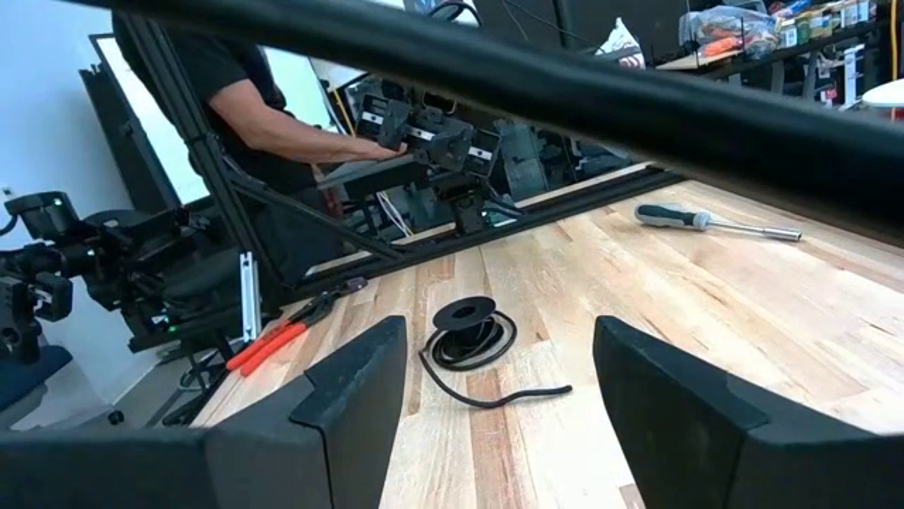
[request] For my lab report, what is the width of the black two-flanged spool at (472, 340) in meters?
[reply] 0.091 m.
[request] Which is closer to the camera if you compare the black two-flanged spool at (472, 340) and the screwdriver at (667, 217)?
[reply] The black two-flanged spool.
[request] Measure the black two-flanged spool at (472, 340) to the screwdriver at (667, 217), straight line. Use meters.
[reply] 0.312 m.
